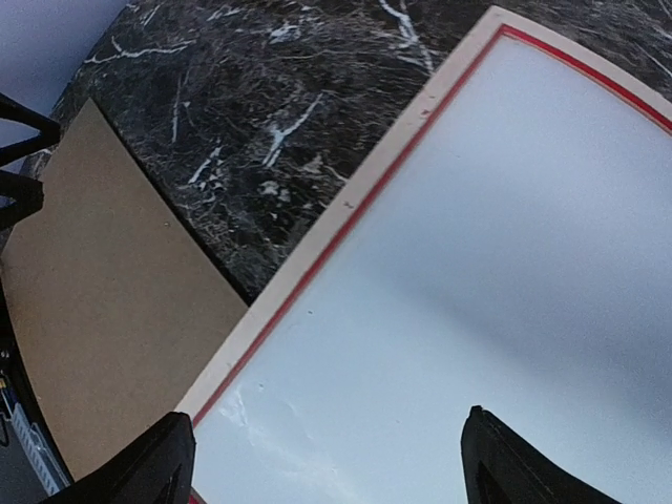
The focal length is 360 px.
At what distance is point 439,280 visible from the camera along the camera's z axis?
0.657ft

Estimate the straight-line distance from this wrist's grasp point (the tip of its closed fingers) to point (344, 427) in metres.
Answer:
0.119

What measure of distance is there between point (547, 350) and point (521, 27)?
0.213 meters

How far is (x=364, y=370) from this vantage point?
0.203 m

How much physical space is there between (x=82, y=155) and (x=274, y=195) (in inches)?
11.38

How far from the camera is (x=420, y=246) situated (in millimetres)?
208

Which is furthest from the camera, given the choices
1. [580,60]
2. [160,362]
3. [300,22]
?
[300,22]

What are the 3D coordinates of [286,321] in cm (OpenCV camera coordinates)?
(-2.5, 4.3, 22.2)

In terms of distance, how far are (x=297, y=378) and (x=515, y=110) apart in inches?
8.78

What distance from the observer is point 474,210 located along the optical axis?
20.1 centimetres

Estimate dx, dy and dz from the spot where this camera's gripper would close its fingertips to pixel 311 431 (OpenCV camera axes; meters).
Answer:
(-0.010, 0.059, 0.112)

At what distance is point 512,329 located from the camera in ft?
0.590

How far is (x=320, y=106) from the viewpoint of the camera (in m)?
0.253

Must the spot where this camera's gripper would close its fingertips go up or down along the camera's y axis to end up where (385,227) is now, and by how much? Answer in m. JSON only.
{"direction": "up", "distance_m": 0.067}

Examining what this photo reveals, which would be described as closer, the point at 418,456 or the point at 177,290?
the point at 418,456

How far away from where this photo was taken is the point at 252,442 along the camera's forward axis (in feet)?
0.693

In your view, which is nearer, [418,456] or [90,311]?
[418,456]

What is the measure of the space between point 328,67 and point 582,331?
25.7 centimetres

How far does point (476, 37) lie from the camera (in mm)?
202

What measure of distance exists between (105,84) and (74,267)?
0.833 feet

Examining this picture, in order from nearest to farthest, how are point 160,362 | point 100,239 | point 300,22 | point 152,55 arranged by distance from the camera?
point 160,362 < point 300,22 < point 100,239 < point 152,55

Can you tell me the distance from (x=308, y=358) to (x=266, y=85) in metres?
0.218

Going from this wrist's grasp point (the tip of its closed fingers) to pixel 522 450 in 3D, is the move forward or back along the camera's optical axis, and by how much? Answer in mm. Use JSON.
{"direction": "back", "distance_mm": 27}

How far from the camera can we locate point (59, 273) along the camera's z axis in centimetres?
32.7

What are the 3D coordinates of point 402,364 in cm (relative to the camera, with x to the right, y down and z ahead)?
(4.4, 6.4, 19.7)

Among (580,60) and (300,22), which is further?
(300,22)

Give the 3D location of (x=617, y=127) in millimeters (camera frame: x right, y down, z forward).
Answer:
(193, -83, 174)
